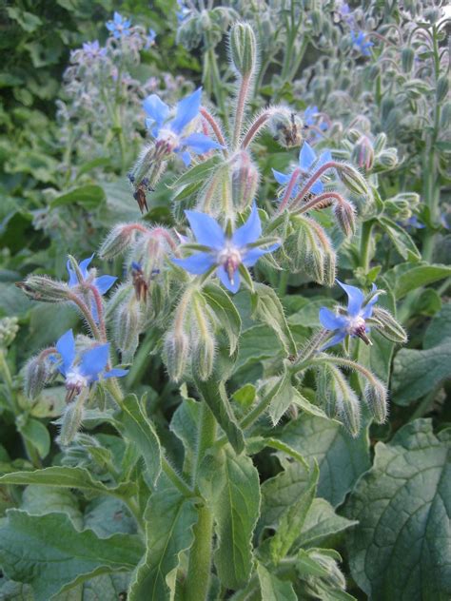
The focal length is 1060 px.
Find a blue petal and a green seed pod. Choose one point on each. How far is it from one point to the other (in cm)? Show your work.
Blue petal: at (67, 350), depth ≈ 28.3 cm
Green seed pod: at (243, 48), depth ≈ 29.2 cm
Offset across the image ≈ 9.5 cm
Depth offset = 29.2 - 28.3 = 0.9 cm
Total distance = sqrt(offset across the image^2 + depth offset^2) = sqrt(9.5^2 + 0.9^2) = 9.5 cm
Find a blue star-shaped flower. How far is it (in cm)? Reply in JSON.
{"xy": [224, 247], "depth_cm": 25.8}
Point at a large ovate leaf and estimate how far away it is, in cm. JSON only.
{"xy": [231, 512], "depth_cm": 30.3}
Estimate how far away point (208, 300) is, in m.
0.278
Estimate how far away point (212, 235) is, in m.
0.257
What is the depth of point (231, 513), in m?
0.303
